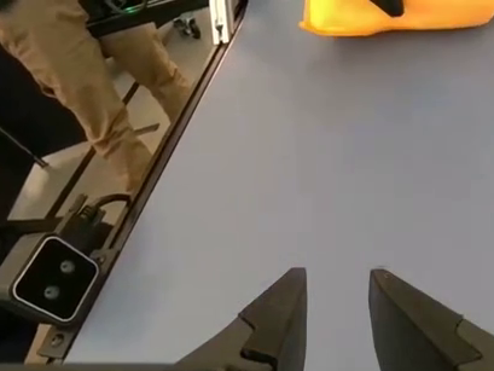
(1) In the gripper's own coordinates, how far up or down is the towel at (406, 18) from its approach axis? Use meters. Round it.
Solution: up 0.10
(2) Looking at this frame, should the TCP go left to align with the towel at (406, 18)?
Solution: no
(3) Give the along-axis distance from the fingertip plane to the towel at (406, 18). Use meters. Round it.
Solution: 0.25
